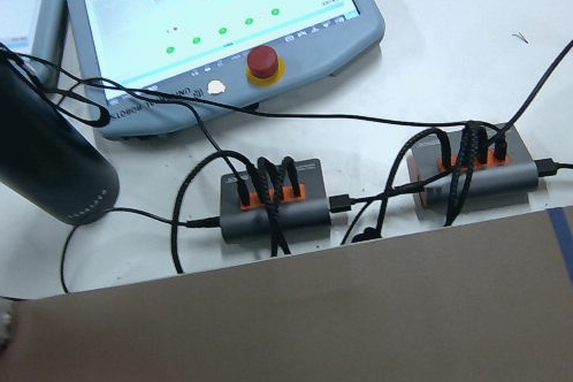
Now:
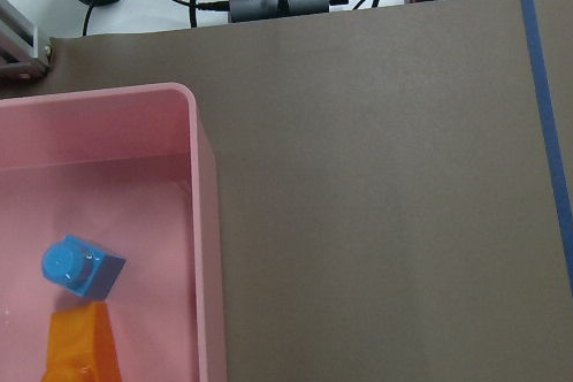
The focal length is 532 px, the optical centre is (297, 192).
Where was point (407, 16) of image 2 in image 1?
[420, 248]
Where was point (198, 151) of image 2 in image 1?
out of view
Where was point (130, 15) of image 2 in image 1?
[115, 233]
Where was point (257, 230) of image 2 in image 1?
out of view
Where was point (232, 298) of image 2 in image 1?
out of view
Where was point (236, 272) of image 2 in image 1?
out of view
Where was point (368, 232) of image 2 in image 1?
out of view
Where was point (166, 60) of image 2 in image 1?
[143, 319]
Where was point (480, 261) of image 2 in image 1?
out of view
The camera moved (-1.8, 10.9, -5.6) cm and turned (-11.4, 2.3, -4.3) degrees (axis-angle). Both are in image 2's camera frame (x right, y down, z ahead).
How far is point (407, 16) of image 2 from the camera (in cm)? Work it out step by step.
Same point in image 1: (420, 248)
Lens distortion: small
Without the rotation = (420, 248) rotated by (11.4, -2.3, 4.3) degrees = (397, 150)
Parallax in y = 150 - 16 = 134 px
Pixels from centre = 150 - 192 = -42 px
Depth = (focal length · move down - pixels from centre · move ahead) / parallax = (532 · 10.9 - (-42) · (-5.6)) / 134 = (5798.8 - 235.2) / 134 = 5563.6 / 134 = 41.5 cm
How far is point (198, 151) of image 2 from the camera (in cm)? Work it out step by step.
Same point in image 1: out of view, so can't triangulate
Depth ≈ 29.8 cm
